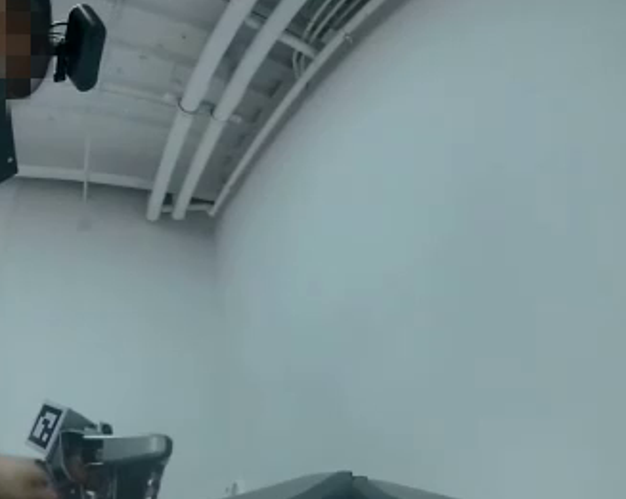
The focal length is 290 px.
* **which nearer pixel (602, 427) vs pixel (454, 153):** pixel (602, 427)
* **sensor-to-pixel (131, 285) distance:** 2.2 meters
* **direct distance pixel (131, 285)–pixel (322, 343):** 1.8 meters
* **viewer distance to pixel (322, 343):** 1.4 meters
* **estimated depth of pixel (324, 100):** 1.7 meters
